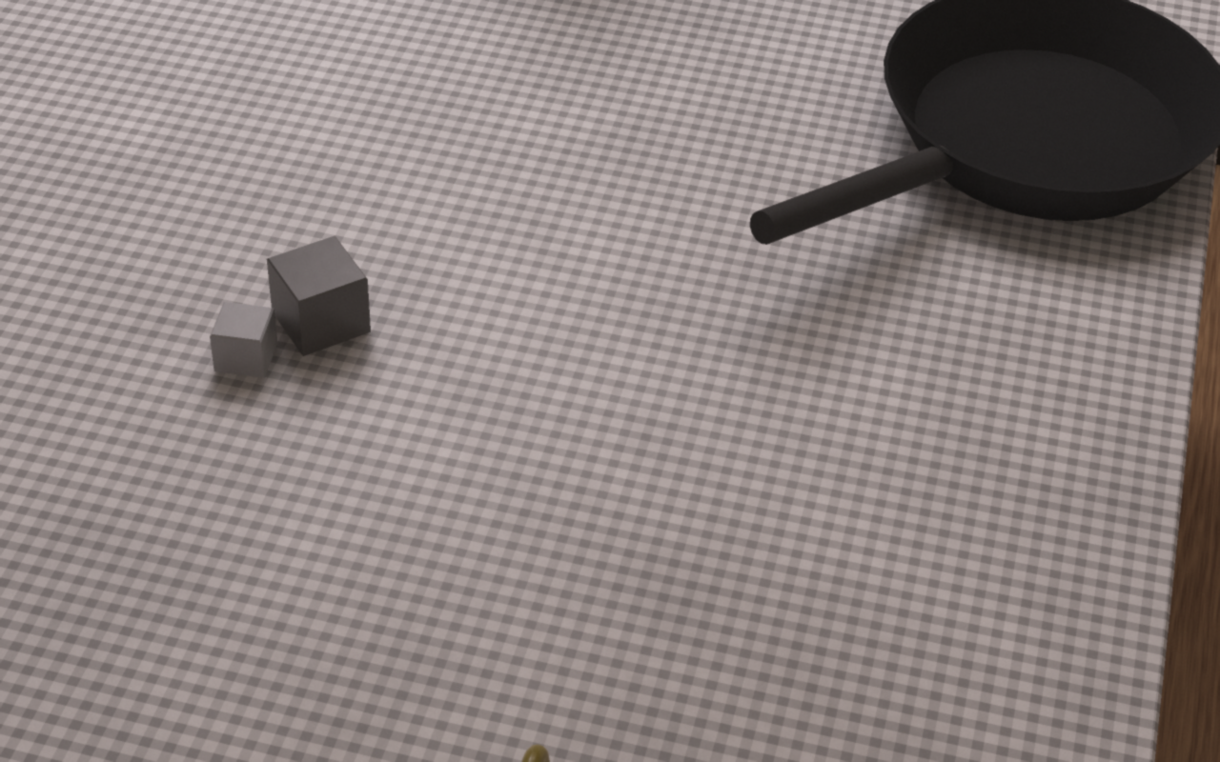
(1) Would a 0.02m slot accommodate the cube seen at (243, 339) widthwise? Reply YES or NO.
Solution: NO
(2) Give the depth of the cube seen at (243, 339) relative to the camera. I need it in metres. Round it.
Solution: It's roughly 1.3m from the lens.
